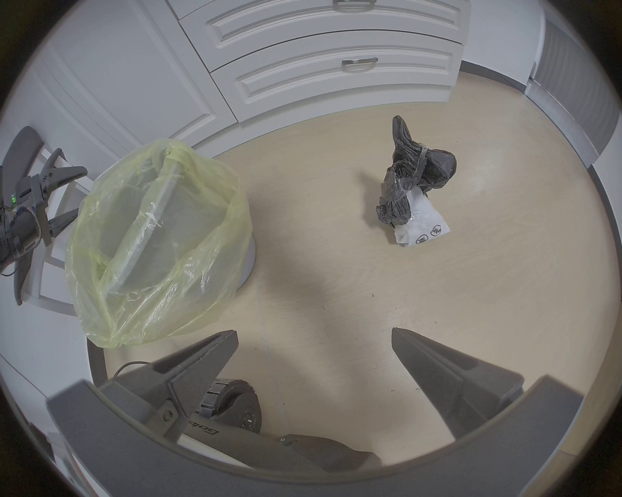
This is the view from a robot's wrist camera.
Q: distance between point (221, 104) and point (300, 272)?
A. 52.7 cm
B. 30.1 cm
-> A
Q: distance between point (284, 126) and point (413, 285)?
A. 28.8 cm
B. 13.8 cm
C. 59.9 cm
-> C
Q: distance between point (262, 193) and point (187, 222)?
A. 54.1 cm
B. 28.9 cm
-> B
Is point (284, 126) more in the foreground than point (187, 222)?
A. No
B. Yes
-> A
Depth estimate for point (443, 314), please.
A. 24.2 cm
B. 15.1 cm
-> A
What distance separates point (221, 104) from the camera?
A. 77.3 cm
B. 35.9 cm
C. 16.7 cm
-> B
